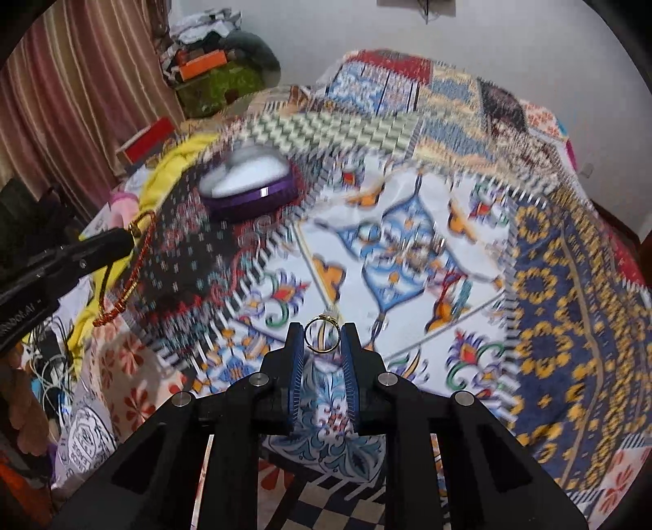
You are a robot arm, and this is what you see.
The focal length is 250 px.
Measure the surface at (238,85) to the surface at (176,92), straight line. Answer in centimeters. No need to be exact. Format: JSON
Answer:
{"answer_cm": 47}
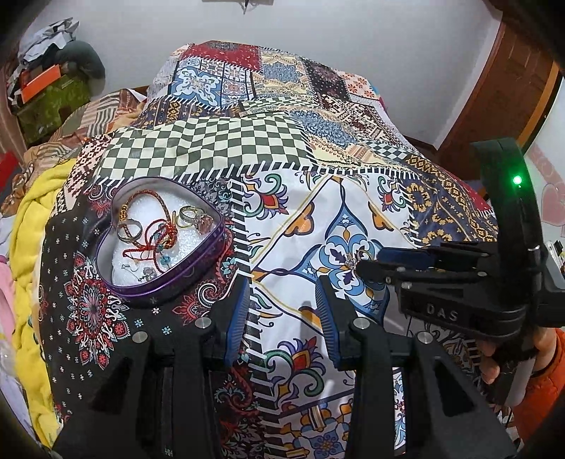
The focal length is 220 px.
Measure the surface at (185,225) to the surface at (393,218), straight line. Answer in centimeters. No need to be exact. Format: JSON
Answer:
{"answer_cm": 21}
